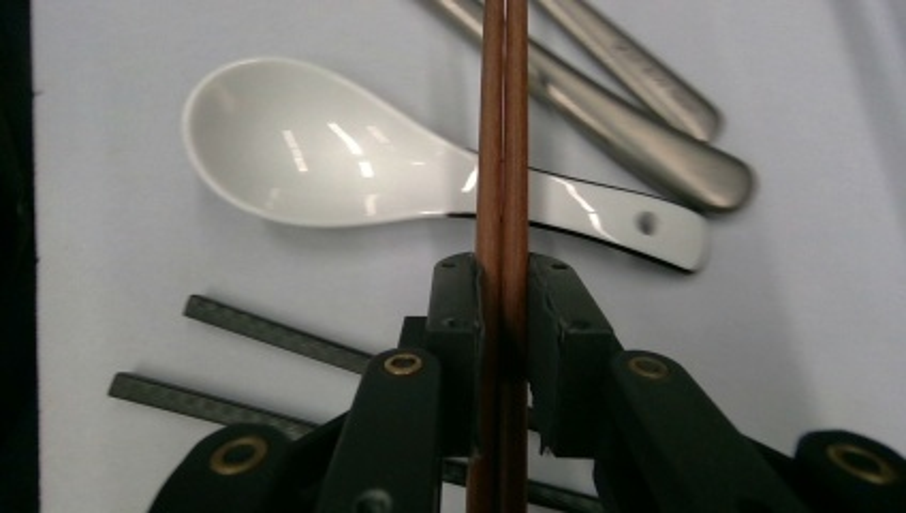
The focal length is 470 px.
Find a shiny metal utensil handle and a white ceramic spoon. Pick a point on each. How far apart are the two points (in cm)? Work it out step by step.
Shiny metal utensil handle: at (659, 88), depth ≈ 13.0 cm
White ceramic spoon: at (304, 148), depth ≈ 12.0 cm
Gap in the image plane ≈ 9.8 cm
Depth gap = 13.0 − 12.0 = 1.0 cm
Straight-line distance = √(gap in the image plane² + depth gap²) = √(9.8² + 1.0²) = 9.9 cm
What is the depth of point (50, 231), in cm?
12.9
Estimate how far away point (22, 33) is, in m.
0.14
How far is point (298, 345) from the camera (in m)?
0.12
